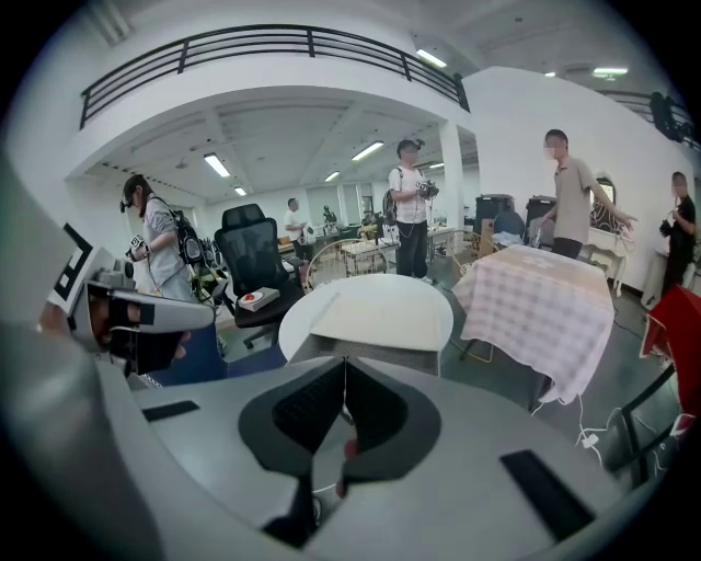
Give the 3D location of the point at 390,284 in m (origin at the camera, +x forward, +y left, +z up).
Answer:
(0.593, -0.148, -0.018)

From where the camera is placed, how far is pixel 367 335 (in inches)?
10.79

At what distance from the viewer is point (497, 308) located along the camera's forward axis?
596 millimetres

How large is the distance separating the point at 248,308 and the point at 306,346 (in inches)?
35.85

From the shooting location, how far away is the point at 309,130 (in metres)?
2.400

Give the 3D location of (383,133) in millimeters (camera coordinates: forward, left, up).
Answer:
(2817, -728, 3110)

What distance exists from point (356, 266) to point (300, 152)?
11.104 ft

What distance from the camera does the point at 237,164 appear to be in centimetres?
294.2

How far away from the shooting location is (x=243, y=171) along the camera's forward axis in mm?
3415

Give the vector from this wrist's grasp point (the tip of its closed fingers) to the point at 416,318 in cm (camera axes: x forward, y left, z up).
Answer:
(17.8, -12.9, -1.8)

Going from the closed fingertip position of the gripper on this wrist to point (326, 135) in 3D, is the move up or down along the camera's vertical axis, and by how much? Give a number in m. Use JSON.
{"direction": "up", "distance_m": 2.929}

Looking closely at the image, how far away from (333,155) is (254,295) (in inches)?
169.04

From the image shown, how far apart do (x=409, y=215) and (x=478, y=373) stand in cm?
149.5

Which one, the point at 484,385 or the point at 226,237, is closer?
the point at 484,385

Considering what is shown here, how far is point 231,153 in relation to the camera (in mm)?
2393

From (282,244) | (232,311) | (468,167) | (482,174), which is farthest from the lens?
(282,244)

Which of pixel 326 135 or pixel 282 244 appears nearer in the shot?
pixel 326 135

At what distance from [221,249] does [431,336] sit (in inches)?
58.52

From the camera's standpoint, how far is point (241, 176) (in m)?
3.715

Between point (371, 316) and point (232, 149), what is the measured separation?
388.8cm

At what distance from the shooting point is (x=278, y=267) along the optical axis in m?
1.368

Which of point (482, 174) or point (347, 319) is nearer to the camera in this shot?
point (347, 319)

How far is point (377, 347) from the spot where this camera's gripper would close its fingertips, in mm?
225

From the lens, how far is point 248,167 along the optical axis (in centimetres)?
330.1

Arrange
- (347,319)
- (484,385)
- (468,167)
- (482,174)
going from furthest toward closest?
1. (468,167)
2. (482,174)
3. (484,385)
4. (347,319)

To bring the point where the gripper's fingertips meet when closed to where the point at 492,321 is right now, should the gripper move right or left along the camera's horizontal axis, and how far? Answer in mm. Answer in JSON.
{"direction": "right", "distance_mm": 679}

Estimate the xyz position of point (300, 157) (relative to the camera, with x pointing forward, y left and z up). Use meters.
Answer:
(3.562, 1.240, 3.096)
